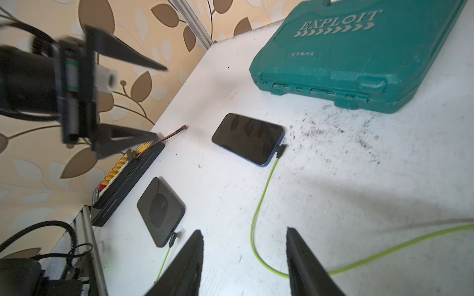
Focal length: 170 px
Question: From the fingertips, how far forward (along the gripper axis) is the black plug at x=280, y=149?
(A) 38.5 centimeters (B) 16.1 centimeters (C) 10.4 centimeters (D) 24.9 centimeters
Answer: B

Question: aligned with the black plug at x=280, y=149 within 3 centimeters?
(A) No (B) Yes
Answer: A

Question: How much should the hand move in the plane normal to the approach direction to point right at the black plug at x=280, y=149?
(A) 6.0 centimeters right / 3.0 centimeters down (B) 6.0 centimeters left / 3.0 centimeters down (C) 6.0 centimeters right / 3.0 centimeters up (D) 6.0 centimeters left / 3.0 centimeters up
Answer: A

